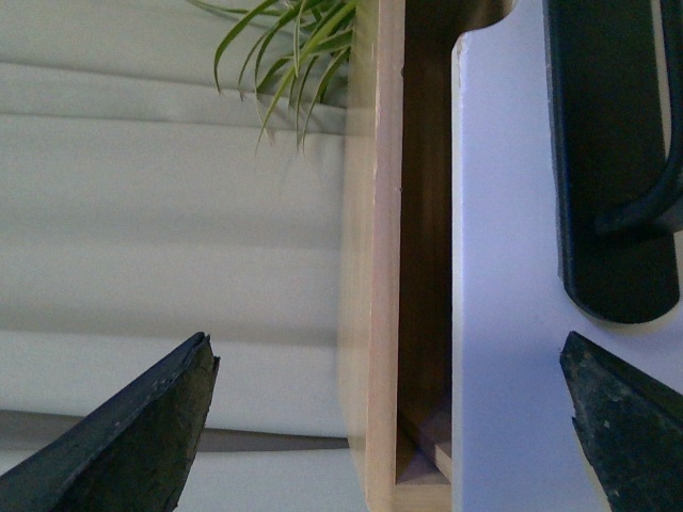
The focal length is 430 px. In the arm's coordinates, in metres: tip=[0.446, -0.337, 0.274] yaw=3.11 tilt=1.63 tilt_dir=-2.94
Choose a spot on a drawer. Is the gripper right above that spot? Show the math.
Drawer: pixel (502, 277)
Going straight down, the gripper lands at: (483, 346)
Gap right in the picture ≈ 0.012 m
Gap up in the picture ≈ -0.011 m (as if seen from straight overhead; perspective puts the point's pixel above the landing spot)
Picture right, in the arm's axes = (cos(yaw), sin(yaw)) = (cos(3.11), sin(3.11)) = (-1.000, 0.032)
Picture up, in the arm's axes = (-sin(yaw), cos(yaw)) = (-0.032, -1.000)
Move = gap right * picture right + gap up * picture up = 0.012 * (-1.000, 0.032) + (-0.011) * (-0.032, -1.000) = (-0.012, 0.011) m
Target = tip + move = (0.446, -0.337) + (-0.012, 0.011) = (0.434, -0.326) m
Length of the move = sqrt((-0.012)^2 + 0.011^2) = 0.016 m
Lined up (within 0.02 m)? 0.016 < 0.02, so yes
